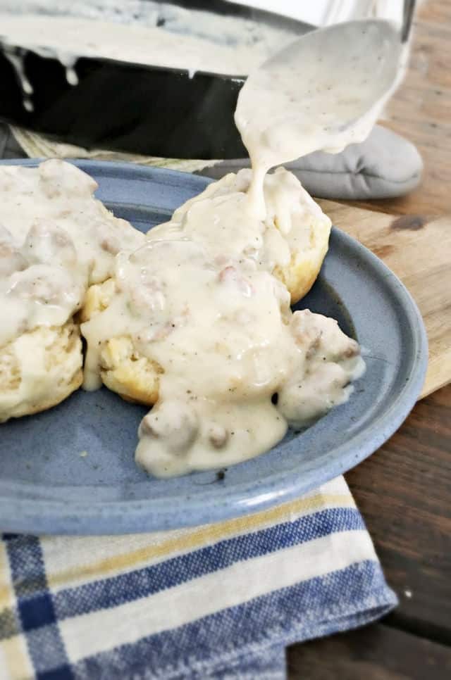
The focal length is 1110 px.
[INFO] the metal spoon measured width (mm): 57
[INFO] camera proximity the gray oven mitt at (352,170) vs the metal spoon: metal spoon
